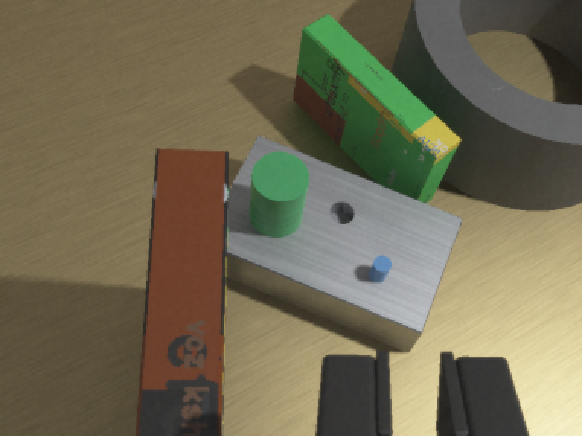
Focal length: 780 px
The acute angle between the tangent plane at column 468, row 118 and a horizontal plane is 90 degrees.
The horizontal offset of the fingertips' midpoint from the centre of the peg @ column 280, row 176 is 9.4cm.
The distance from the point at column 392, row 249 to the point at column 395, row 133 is 4.1cm.
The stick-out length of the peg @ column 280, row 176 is 2.5cm.
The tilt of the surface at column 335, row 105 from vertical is 0 degrees.
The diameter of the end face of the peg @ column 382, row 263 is 0.6cm.
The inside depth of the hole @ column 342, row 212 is 0.8cm.
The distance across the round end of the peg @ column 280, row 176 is 1.9cm.
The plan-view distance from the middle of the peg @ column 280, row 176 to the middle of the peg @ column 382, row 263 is 4.1cm.
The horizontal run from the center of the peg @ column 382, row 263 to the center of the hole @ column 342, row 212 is 2.6cm.
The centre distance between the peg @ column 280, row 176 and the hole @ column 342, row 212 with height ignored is 2.4cm.
